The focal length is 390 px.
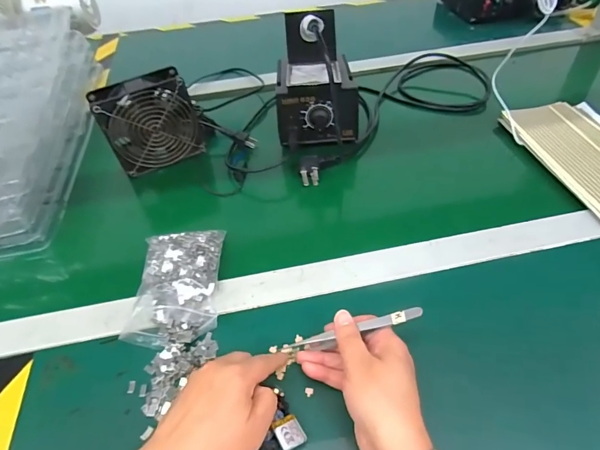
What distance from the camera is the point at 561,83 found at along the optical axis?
35.14 inches

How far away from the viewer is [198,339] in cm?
37.6

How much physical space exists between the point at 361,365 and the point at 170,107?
42.2cm

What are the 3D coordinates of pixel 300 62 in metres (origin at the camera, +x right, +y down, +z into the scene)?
(0.001, -0.233, 0.560)

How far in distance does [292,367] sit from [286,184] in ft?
1.098

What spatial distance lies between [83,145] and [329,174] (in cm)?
40.5

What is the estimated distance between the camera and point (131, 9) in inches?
72.17

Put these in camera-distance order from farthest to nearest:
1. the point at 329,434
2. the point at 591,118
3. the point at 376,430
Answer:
1. the point at 591,118
2. the point at 329,434
3. the point at 376,430

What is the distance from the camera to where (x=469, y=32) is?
2.749 ft

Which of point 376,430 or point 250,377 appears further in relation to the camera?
point 250,377

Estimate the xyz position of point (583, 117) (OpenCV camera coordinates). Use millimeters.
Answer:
(436, -165, 600)

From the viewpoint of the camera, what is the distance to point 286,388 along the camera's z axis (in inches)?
13.84

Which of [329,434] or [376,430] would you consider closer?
[376,430]

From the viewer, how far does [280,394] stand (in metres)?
0.328

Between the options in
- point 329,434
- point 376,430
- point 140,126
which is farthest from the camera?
point 140,126

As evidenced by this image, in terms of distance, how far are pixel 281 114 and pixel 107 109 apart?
8.89 inches

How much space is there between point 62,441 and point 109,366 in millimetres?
66

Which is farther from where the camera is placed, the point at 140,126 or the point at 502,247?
the point at 140,126

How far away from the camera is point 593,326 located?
0.456 metres

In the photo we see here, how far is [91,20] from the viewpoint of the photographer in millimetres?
1070

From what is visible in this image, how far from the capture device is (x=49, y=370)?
37.6cm

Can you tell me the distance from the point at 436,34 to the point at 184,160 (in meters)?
0.783

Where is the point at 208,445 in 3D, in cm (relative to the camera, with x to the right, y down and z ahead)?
(-6.0, 14.5, 25.9)
